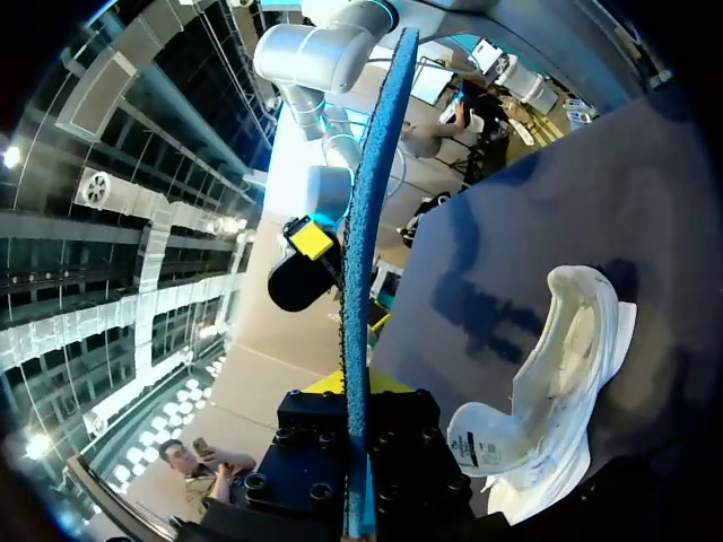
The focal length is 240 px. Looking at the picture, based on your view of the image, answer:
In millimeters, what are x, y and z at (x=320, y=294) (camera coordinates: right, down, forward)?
(-51, 23, 312)

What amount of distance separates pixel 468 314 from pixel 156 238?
507.5 centimetres

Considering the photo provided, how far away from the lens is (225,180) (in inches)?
205.34

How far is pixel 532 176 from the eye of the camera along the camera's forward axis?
13.56 inches

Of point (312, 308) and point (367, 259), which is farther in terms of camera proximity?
point (312, 308)

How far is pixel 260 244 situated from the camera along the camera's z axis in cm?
224.1

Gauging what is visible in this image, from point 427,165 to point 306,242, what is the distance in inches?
86.24

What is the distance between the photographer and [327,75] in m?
0.271

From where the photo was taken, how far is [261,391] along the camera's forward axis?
7.142 feet

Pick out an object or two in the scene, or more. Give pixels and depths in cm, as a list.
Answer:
- insole (367, 226): 6.1 cm

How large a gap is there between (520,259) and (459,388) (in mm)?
260

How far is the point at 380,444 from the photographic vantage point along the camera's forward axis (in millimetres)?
63

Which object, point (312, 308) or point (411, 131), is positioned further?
point (312, 308)

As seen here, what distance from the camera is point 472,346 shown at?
15.76 inches

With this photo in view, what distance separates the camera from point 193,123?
316.3 centimetres

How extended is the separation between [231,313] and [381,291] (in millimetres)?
6413

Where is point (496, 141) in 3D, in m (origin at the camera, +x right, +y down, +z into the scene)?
(1.263, -1.242, 1.673)
